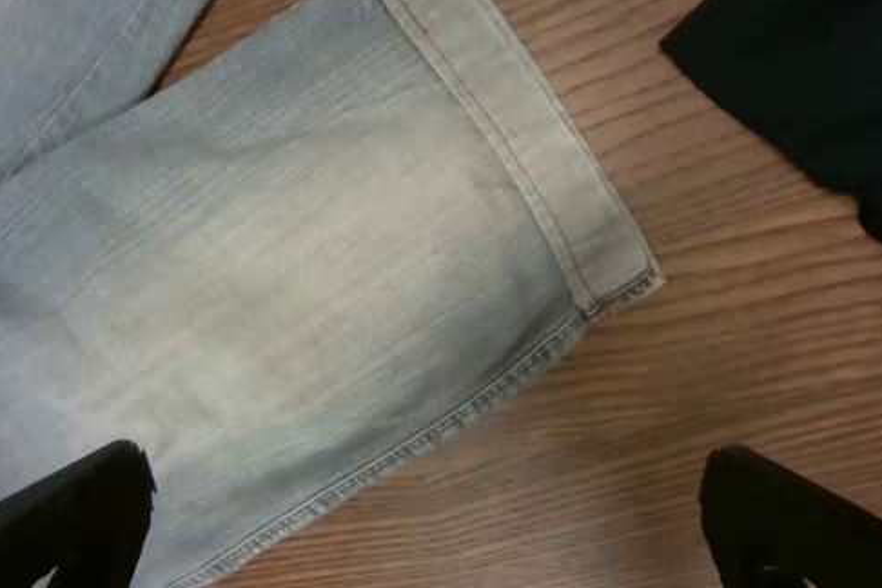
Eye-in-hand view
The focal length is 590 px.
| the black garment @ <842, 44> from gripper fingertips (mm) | 241 |
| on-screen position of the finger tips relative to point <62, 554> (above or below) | above |
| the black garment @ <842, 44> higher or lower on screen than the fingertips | higher |
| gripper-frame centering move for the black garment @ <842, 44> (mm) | right 162, then up 53 |
